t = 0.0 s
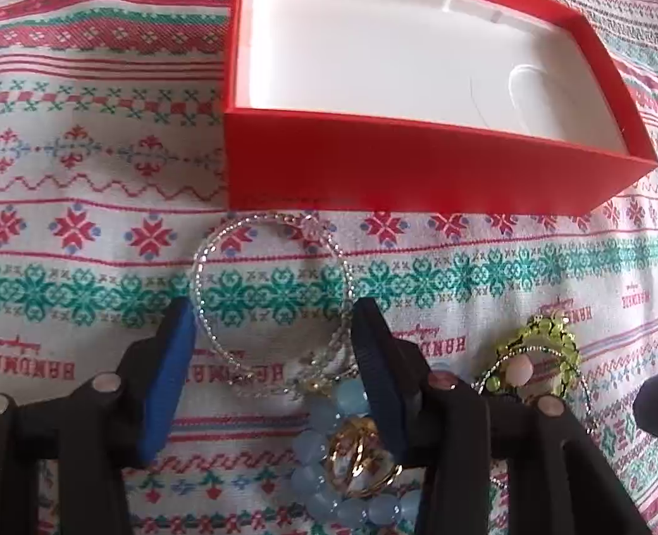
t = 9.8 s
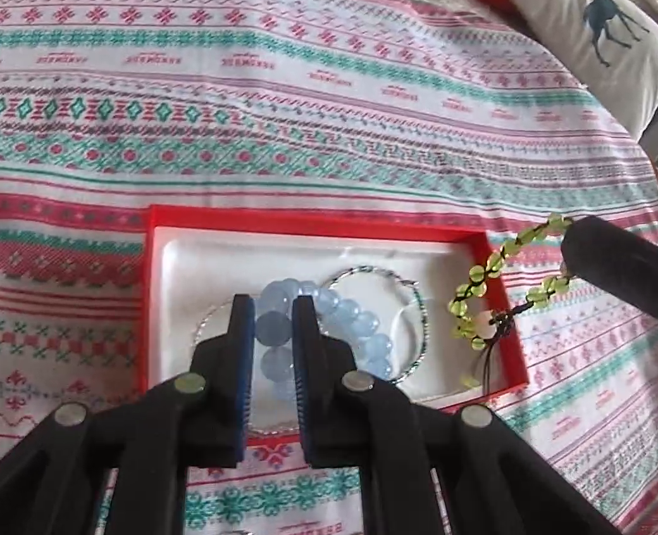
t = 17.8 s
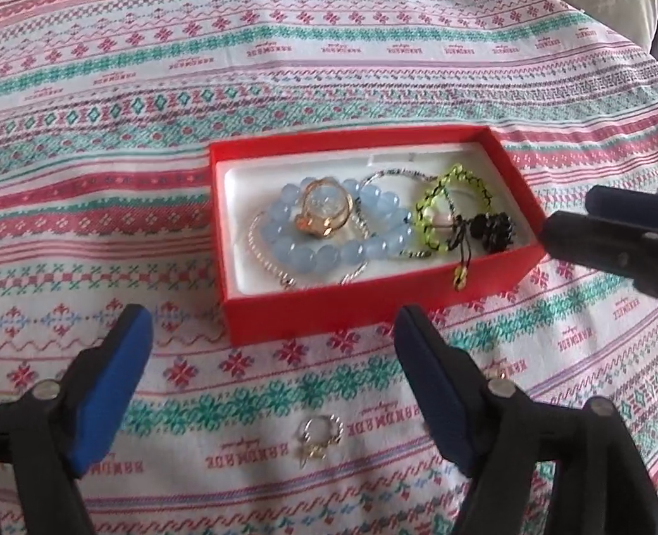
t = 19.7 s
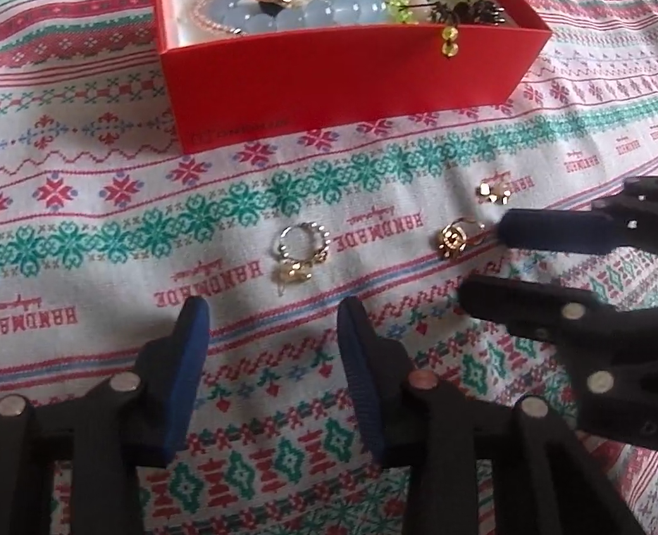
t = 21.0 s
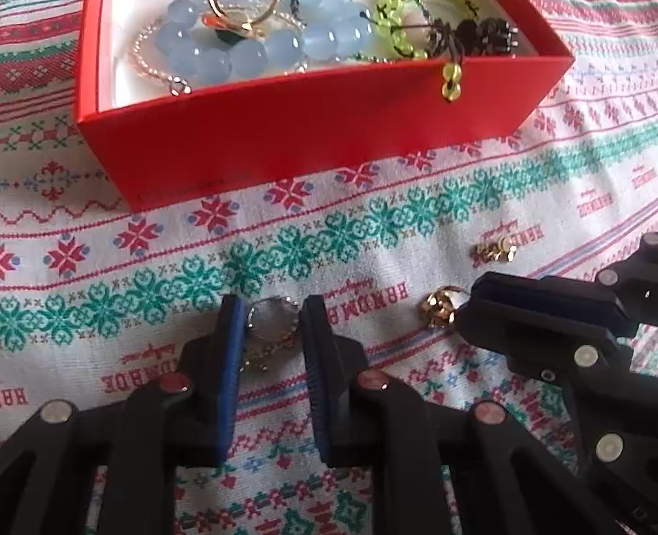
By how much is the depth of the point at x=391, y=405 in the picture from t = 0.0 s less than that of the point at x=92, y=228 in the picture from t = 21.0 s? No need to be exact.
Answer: 4 centimeters
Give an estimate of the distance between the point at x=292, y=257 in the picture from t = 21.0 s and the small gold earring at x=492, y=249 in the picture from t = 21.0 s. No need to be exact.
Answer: 8 centimeters
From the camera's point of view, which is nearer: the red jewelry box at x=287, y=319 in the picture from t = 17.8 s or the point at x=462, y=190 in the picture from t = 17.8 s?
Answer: the red jewelry box at x=287, y=319 in the picture from t = 17.8 s
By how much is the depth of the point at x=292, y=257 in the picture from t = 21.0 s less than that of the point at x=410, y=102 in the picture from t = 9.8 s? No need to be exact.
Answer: 20 centimeters
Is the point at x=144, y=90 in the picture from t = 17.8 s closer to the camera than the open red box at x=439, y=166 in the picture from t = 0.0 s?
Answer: no
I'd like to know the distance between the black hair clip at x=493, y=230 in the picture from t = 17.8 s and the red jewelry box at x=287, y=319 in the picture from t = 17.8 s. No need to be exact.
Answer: 12 centimeters
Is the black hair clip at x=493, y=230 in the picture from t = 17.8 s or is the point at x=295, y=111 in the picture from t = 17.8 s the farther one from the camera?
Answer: the point at x=295, y=111 in the picture from t = 17.8 s
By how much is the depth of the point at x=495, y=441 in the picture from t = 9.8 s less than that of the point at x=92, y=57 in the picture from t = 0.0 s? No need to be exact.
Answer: 7 centimeters
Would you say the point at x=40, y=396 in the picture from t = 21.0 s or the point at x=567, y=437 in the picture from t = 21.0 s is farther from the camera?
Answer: the point at x=567, y=437 in the picture from t = 21.0 s
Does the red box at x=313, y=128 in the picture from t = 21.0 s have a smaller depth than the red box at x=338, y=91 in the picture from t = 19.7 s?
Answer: yes
